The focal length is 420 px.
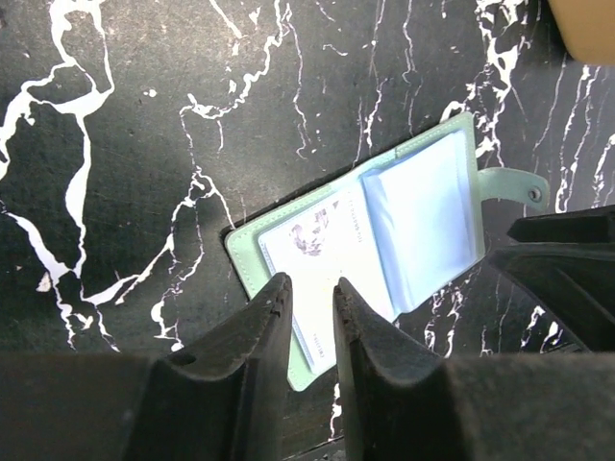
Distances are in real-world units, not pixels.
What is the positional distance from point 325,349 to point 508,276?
0.114 metres

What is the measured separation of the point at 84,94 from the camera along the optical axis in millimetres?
148

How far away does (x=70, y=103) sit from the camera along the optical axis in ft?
0.481

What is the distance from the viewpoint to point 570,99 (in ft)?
0.948

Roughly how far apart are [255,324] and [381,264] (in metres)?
0.146

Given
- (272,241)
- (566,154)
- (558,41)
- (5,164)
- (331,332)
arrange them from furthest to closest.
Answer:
1. (566,154)
2. (558,41)
3. (331,332)
4. (272,241)
5. (5,164)

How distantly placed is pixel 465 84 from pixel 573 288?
126 mm

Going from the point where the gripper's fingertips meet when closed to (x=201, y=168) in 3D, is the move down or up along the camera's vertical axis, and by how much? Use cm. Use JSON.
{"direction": "up", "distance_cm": 4.5}

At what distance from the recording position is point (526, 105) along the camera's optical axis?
0.267 meters

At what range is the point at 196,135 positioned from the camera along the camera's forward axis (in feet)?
0.561

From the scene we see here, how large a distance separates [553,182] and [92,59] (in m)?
0.309

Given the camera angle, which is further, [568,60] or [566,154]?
[566,154]

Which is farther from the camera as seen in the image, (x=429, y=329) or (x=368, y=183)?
(x=429, y=329)

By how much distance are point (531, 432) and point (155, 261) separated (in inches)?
6.64

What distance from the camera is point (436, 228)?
245 millimetres

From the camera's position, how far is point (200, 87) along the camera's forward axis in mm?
166

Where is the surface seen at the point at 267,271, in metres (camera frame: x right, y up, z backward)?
(-0.019, -0.020, -0.199)

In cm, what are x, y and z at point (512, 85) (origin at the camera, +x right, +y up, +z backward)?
(12.9, 9.0, -25.6)

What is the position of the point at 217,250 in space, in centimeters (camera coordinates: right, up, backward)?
(-4.1, -0.9, -19.0)

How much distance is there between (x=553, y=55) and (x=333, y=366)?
245mm

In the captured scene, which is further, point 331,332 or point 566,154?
point 566,154

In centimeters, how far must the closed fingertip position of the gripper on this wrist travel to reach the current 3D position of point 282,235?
5.1

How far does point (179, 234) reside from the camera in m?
0.179

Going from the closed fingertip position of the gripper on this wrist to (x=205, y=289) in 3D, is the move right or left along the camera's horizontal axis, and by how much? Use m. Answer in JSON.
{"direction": "left", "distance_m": 0.048}

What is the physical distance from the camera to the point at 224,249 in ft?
0.629

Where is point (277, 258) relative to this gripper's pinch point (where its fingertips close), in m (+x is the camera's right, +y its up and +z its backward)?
(-0.016, 0.006, -0.049)

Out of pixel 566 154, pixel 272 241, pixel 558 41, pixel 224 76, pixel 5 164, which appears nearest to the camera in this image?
pixel 5 164
